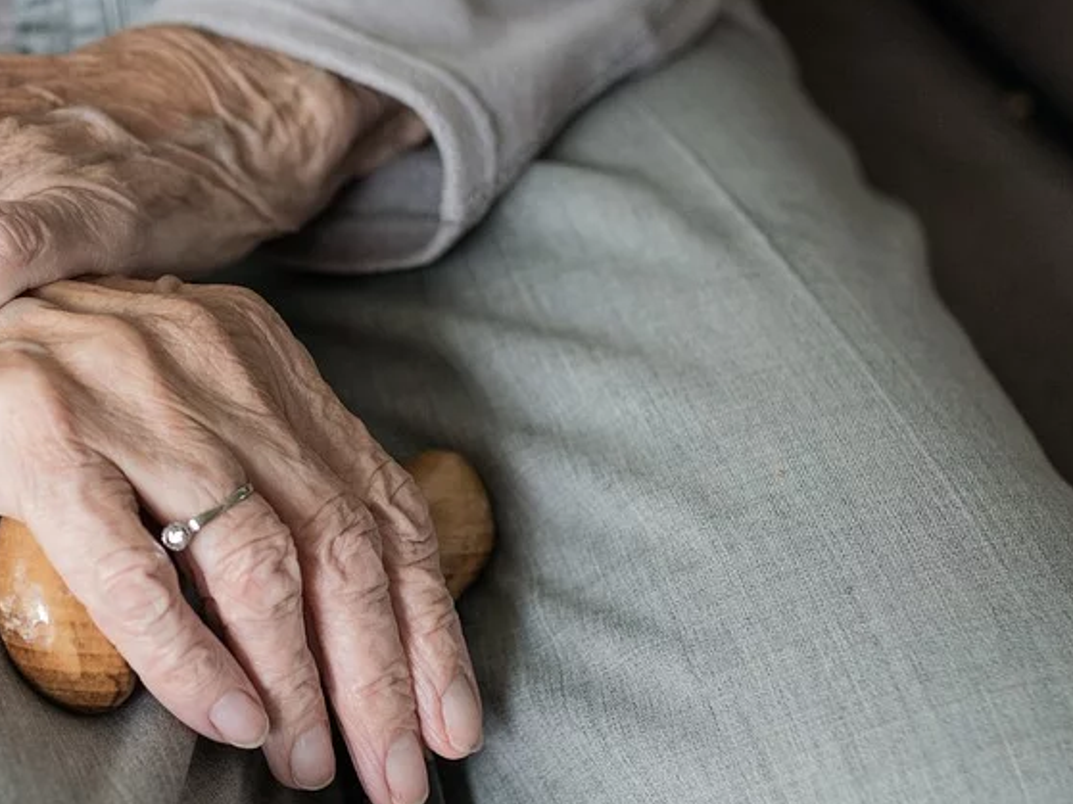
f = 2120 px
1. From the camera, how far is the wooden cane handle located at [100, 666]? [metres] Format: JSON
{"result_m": 0.454}
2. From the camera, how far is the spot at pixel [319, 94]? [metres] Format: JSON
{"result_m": 0.567}
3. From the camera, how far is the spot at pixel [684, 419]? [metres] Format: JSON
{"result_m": 0.515}
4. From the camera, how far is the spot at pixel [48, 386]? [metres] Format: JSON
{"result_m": 0.452}
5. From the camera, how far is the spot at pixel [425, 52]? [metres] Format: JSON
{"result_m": 0.566}
